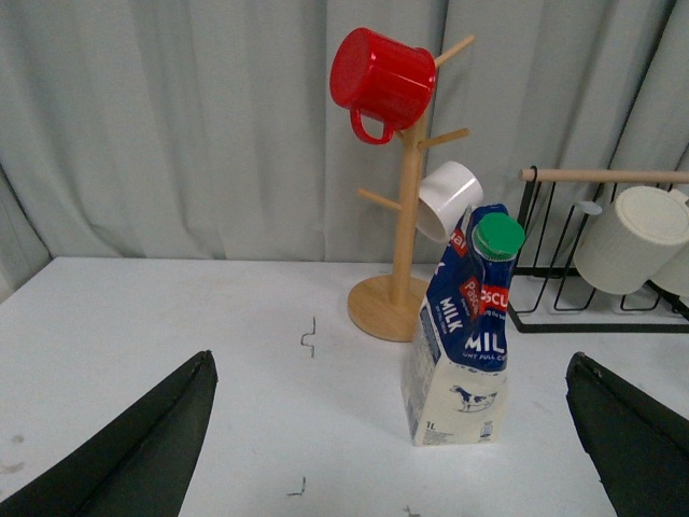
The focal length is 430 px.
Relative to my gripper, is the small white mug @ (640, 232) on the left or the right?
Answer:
right
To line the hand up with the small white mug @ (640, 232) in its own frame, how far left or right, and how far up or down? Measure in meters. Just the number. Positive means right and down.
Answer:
[0.275, 0.108]
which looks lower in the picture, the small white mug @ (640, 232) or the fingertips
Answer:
The fingertips
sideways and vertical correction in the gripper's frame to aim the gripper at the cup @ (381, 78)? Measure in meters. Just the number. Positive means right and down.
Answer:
[0.022, -0.027]
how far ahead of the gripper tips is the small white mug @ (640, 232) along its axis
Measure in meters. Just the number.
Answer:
0.292
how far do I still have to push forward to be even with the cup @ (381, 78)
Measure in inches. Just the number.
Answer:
11.8
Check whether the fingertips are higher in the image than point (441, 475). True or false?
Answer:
True
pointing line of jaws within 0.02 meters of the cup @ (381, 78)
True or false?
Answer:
False
